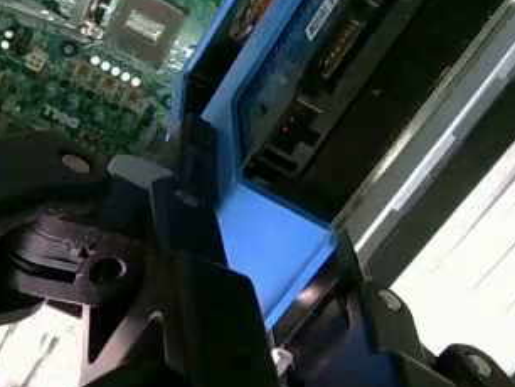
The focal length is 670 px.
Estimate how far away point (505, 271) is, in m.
0.544
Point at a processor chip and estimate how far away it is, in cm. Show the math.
Pixel: (145, 26)
Edge pixels: (114, 11), (174, 42)
Size in the image = √((174 − 114)² + (42 − 11)²) = 68 px
True size ≈ 4.2 cm
Distance from the camera = focal length × true size / size in the image = 670 × 4.2 / 68 = 41.4 cm
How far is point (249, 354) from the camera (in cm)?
8.5
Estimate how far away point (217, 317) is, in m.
0.088
